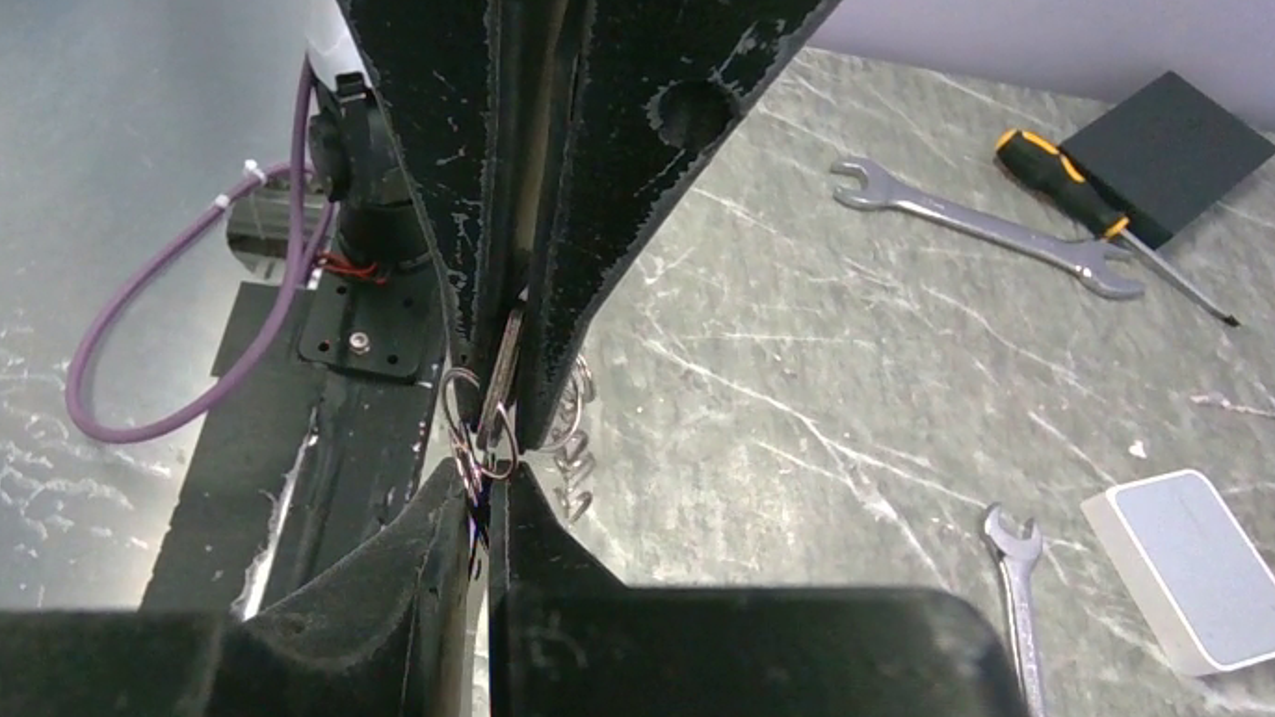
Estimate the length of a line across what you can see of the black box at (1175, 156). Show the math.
Real size ≈ 10.1 cm
Opposite edges: (1127, 98), (1214, 202)
Size in the image = √((1214 - 1127)² + (202 - 98)²) = 136 px
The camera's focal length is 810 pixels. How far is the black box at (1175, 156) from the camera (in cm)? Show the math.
Depth = focal length × real size / size in the image = 810 × 10.1 / 136 = 60.2 cm
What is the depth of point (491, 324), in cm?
11.6
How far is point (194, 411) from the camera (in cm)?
39.7
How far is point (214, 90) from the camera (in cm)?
55.9
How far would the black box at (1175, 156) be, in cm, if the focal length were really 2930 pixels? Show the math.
Depth = focal length × real size / size in the image = 2930 × 10.1 / 136 = 217.6 cm
